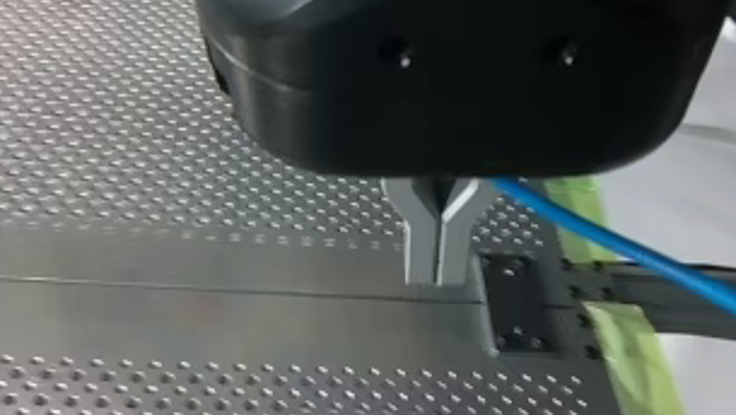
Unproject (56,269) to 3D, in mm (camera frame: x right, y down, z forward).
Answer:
(-241, 48, 573)

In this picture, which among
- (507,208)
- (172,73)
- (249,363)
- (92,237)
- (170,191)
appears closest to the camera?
(249,363)

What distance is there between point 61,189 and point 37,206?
26 millimetres

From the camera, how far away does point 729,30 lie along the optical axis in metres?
1.005

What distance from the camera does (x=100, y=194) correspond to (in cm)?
62.9

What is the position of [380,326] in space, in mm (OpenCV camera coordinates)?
(10, 95, 578)

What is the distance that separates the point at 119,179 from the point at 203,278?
0.431 ft

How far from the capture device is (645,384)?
574 mm

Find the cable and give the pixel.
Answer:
(705, 288)

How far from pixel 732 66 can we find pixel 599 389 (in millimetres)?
566

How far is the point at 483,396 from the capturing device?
1.798ft

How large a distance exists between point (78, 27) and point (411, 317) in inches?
18.65

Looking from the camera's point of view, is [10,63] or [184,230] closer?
[184,230]

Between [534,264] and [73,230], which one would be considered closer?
[73,230]

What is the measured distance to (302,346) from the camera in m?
0.557

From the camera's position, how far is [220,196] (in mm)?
648

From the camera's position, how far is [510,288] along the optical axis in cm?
61.9

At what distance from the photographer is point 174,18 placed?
0.813m
